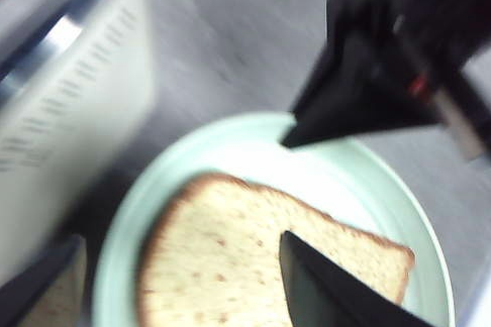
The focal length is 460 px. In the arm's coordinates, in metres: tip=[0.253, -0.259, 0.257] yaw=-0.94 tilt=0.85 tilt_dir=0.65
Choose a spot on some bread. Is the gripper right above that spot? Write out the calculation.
Bread: at (227, 296)
Where the gripper would land: (194, 309)
Offset right in the picture ≈ 0.018 m
Offset up in the picture ≈ 0.007 m
Picture right, in the arm's axes = (cos(yaw), sin(yaw)) = (cos(-0.94), sin(-0.94)) = (0.590, -0.808)
Picture up, in the arm's axes = (-sin(yaw), cos(yaw)) = (0.808, 0.590)
Move = offset right × picture right + offset up × picture up = 0.018 × (0.590, -0.808) + 0.007 × (0.808, 0.590) = (0.016, -0.010) m
Target = tip + move = (0.253, -0.259) + (0.016, -0.010) = (0.269, -0.269) m
Length of the move = √(0.016² + (-0.010)²) = 0.019 m
Lined up (within 0.02 m)? 0.019 < 0.02, so yes
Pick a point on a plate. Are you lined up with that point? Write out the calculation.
Plate: at (379, 185)
Where the gripper would land: (194, 309)
Offset right in the picture ≈ 0.112 m
Offset up in the picture ≈ 0.073 m
Picture right, in the arm's axes = (cos(yaw), sin(yaw)) = (cos(-0.94), sin(-0.94)) = (0.590, -0.808)
Picture up, in the arm's axes = (-sin(yaw), cos(yaw)) = (0.808, 0.590)
Move = offset right × picture right + offset up × picture up = 0.112 × (0.590, -0.808) + 0.073 × (0.808, 0.590) = (0.125, -0.047) m
Target = tip + move = (0.253, -0.259) + (0.125, -0.047) = (0.378, -0.306) m
Length of the move = √(0.125² + (-0.047)²) = 0.134 m
Lined up (within 0.02 m)? 0.134 ≥ 0.02, so no
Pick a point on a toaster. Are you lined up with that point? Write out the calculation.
Toaster: at (5, 124)
Where the gripper would land: (194, 309)
Offset right in the picture ≈ -0.086 m
Offset up in the picture ≈ 0.074 m
Picture right, in the arm's axes = (cos(yaw), sin(yaw)) = (cos(-0.94), sin(-0.94)) = (0.590, -0.808)
Picture up, in the arm's axes = (-sin(yaw), cos(yaw)) = (0.808, 0.590)
Move = offset right × picture right + offset up × picture up = -0.086 × (0.590, -0.808) + 0.074 × (0.808, 0.590) = (0.009, 0.113) m
Target = tip + move = (0.253, -0.259) + (0.009, 0.113) = (0.262, -0.146) m
Length of the move = √(0.009² + 0.113²) = 0.113 m
Lined up (within 0.02 m)? 0.113 ≥ 0.02, so no
